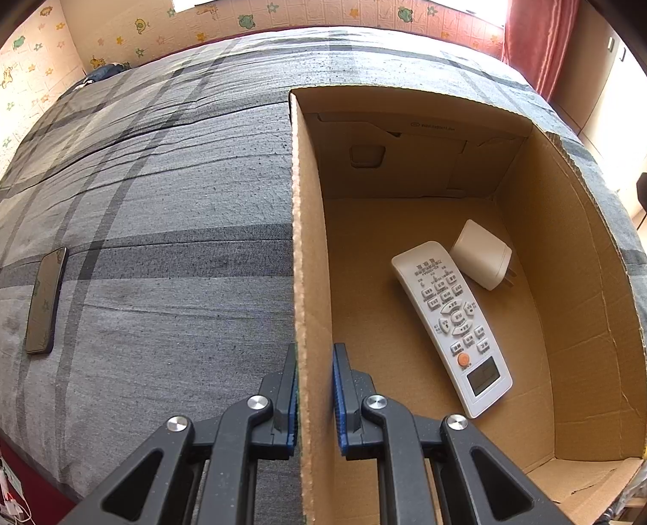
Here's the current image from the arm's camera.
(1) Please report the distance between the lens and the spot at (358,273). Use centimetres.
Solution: 20.8 cm
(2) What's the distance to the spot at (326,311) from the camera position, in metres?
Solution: 0.112 m
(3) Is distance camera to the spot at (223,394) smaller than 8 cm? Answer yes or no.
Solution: no
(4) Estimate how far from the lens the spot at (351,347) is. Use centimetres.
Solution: 18.0 cm
